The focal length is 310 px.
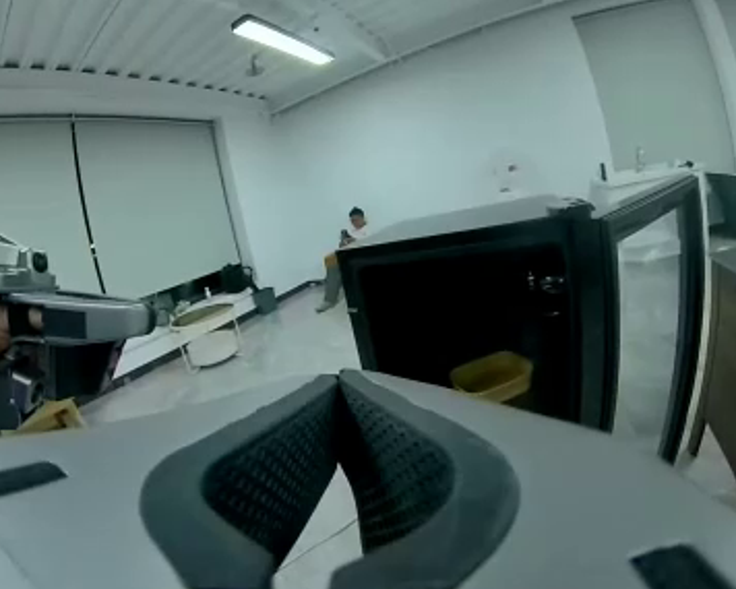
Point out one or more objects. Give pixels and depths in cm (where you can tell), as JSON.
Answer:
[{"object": "fridge", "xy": [482, 234], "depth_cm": 41.8}, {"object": "door", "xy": [656, 313]}]

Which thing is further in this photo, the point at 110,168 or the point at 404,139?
the point at 404,139

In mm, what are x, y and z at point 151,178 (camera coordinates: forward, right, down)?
(2813, -2389, -1173)

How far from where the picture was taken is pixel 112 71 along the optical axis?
1.928 meters

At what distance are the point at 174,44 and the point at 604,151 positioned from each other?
4.414 meters

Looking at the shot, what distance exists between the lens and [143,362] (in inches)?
107.19

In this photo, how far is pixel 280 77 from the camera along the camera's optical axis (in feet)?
10.843

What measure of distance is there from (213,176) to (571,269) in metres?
4.137

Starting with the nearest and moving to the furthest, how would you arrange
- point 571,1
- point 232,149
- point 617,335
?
point 617,335
point 571,1
point 232,149

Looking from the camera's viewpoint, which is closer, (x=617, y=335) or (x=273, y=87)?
(x=617, y=335)

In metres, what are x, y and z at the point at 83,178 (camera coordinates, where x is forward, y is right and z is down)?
(2.194, -2.758, -0.968)

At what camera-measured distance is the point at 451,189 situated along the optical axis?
3.413m

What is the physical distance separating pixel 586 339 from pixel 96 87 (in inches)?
150.16

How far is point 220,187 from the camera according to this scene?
142.69 inches

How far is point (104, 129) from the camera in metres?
2.252

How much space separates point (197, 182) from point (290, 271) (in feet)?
6.036

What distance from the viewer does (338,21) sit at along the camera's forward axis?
2.125 meters

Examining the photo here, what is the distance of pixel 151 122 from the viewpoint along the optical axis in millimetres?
2684
